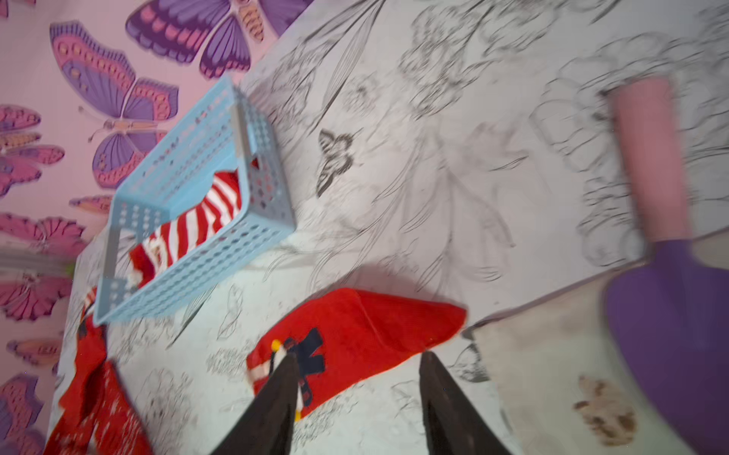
Which one's further back, the point at <316, 196> or the point at <644, 222>? Answer in JSON.
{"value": "point at <316, 196>"}

Give me the depth of the point at <368, 222>. In centimeters, please. Answer in JSON.
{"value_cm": 26.9}

Tell me the depth offset from the point at <147, 262> to the point at <95, 106>. In centimeters, please. Answer in JSON.
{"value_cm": 7.4}

Does the point at <644, 289> or the point at <271, 355> sit farther from the camera? Answer in JSON.
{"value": "point at <271, 355>"}

Distance of the point at <644, 289> relative to the point at <95, 106>, in centimeters? Answer in JSON.
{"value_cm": 76.0}

distance from the point at <644, 222> to the point at <316, 196>, in centimeters? Answer in JSON.
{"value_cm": 28.1}

Distance from the point at <147, 262> to the point at <271, 355>, in centimeters? Answer in JSON.
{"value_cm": 26.9}

